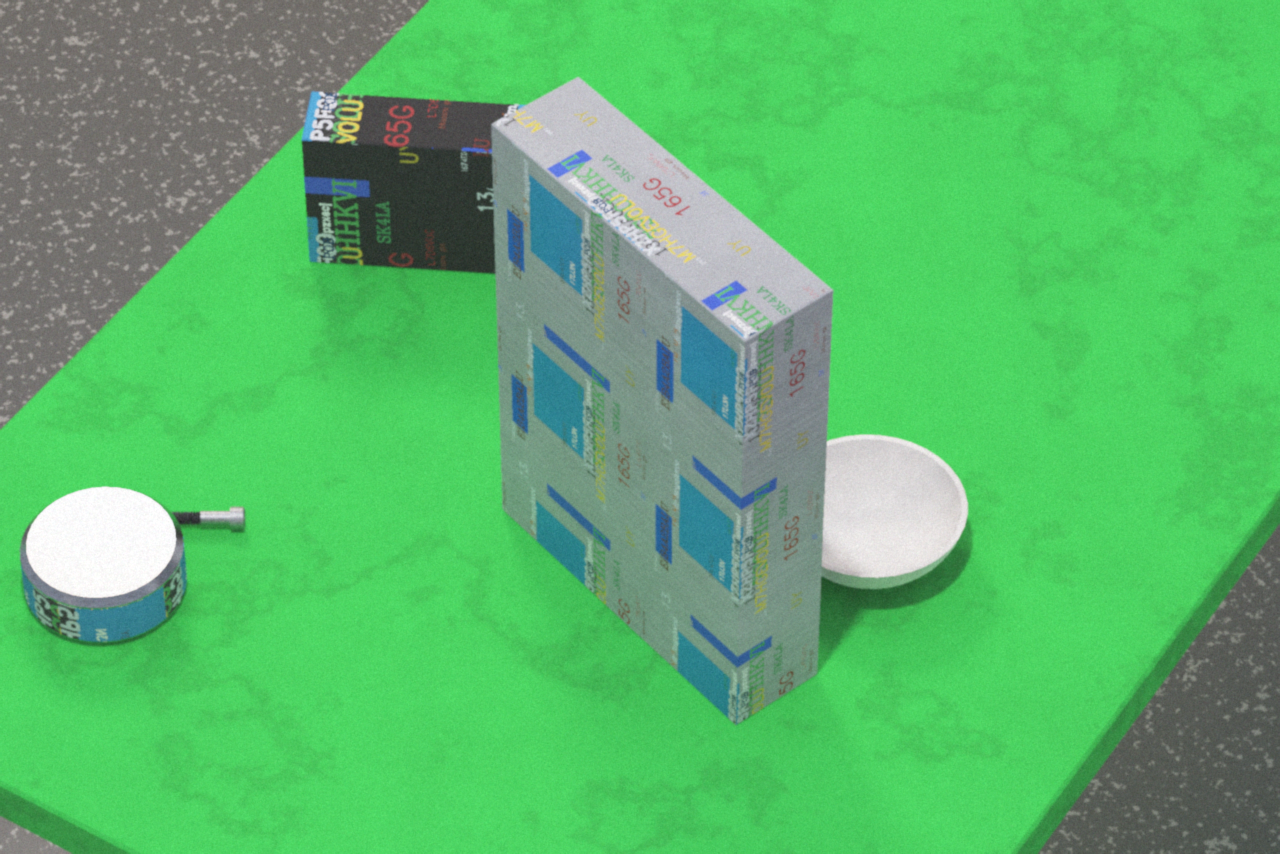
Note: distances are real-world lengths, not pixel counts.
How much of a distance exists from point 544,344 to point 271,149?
1464mm

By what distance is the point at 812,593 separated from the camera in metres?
2.449

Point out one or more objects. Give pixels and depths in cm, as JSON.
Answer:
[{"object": "box", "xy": [661, 396], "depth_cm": 236.9}]

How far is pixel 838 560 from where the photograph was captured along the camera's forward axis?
8.364 feet

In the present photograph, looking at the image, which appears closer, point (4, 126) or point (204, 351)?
point (204, 351)

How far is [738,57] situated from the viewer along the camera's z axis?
9.278ft

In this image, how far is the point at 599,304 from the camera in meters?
2.376

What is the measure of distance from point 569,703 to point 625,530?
0.311 ft

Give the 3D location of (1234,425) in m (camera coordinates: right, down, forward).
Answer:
(0.322, -0.001, 2.623)

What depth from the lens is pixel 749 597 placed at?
7.911 feet

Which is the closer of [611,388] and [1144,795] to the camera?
[611,388]

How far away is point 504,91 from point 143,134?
1.129 meters

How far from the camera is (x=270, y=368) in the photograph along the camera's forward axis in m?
2.652

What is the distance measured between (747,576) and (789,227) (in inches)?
15.01

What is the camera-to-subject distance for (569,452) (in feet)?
8.140

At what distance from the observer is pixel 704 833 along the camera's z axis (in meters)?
2.427

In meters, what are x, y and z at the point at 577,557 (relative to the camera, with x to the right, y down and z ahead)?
(-0.033, 0.068, 2.532)

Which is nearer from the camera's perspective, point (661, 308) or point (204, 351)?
point (661, 308)
